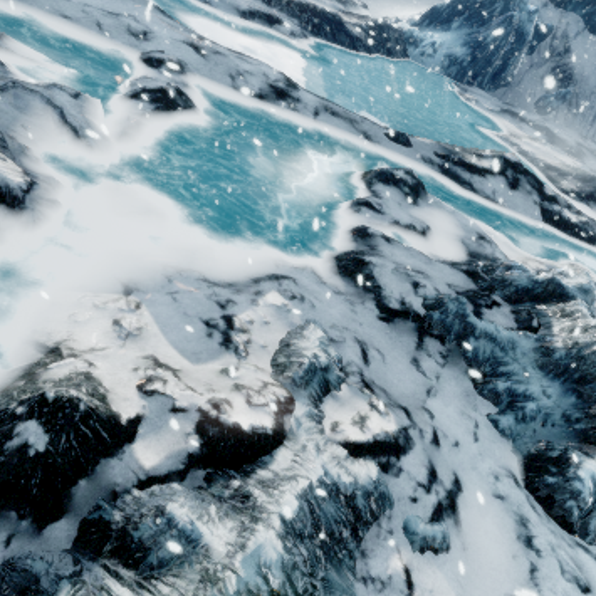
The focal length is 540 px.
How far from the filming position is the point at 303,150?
36.5 feet

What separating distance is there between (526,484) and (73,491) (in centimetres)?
434

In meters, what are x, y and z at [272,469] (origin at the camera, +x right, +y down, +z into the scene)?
(-0.19, 1.23, 3.97)

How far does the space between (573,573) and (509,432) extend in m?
1.52

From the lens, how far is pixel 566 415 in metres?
6.21

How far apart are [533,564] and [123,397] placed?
3.72m

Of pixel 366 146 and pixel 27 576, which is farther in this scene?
pixel 366 146

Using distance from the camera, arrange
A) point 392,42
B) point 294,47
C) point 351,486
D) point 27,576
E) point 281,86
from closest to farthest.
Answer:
point 27,576, point 351,486, point 281,86, point 294,47, point 392,42

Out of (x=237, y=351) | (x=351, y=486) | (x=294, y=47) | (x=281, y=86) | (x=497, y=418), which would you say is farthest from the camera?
(x=294, y=47)

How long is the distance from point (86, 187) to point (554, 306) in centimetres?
638

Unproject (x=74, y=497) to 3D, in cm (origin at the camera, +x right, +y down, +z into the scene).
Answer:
(-136, 120, 331)

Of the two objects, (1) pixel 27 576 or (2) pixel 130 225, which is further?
(2) pixel 130 225

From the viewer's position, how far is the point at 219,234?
707 centimetres

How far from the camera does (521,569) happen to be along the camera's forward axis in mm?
4696

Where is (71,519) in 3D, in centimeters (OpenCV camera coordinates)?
(-136, 131, 325)

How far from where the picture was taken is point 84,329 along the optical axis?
452cm

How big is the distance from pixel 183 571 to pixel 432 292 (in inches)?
197

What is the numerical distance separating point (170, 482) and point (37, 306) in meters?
2.15

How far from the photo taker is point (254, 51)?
53.4ft

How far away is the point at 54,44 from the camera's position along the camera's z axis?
31.6 feet

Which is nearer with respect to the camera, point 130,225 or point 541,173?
point 130,225

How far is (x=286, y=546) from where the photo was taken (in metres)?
3.37

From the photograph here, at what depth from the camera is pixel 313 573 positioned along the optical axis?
3595mm
